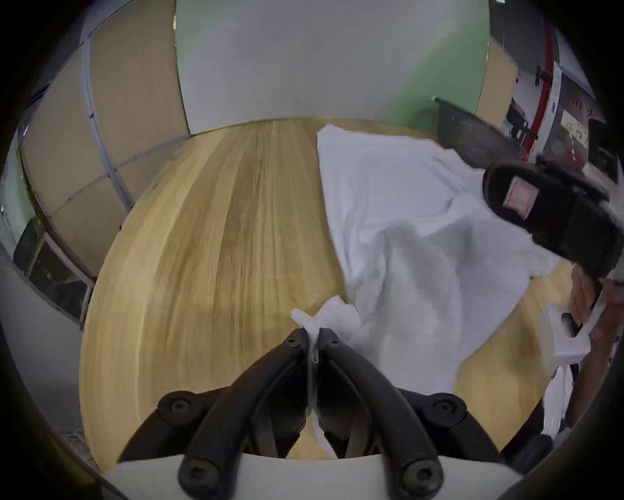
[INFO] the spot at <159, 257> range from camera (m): 0.175
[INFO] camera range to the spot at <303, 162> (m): 0.298
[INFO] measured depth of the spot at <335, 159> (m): 0.299
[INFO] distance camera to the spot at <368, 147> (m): 0.336
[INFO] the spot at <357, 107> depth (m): 0.463
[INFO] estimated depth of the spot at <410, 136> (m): 0.462
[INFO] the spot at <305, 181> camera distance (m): 0.263
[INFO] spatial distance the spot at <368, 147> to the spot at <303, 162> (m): 0.151
